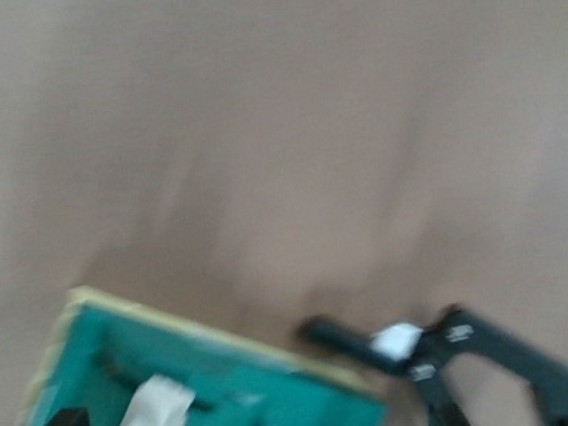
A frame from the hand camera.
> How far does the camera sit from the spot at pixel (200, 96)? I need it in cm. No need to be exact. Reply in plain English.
I'd estimate 20 cm.
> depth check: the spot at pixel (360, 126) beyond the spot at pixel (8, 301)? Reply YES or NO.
YES
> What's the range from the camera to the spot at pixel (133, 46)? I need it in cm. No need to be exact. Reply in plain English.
That's 19 cm.
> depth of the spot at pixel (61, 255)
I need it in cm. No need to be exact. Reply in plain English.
The spot at pixel (61, 255) sits about 19 cm away.
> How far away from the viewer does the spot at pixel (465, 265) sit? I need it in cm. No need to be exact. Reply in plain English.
That's 25 cm.
